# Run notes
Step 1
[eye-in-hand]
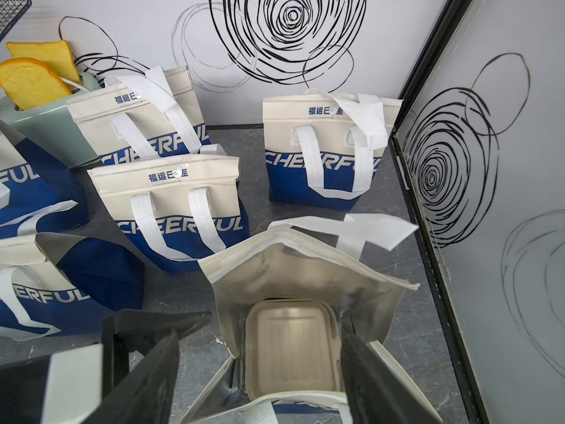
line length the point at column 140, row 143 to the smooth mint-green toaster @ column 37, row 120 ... 13.6 inches.
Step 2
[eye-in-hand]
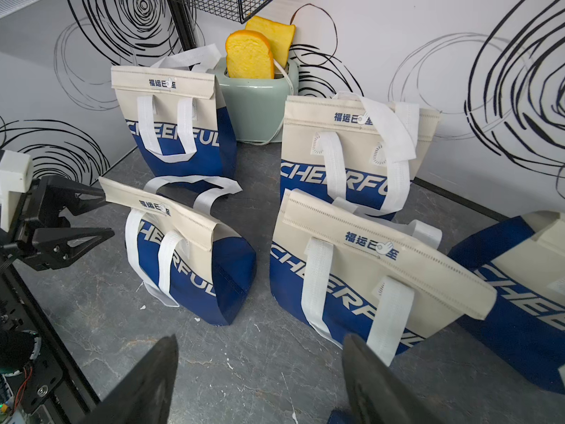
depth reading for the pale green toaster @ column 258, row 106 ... 21.8 inches.
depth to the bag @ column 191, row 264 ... 11.0 inches.
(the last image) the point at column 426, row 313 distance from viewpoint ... 9.7 inches.
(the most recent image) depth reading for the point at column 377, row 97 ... 21.9 inches.
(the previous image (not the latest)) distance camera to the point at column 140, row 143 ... 14.2 inches.
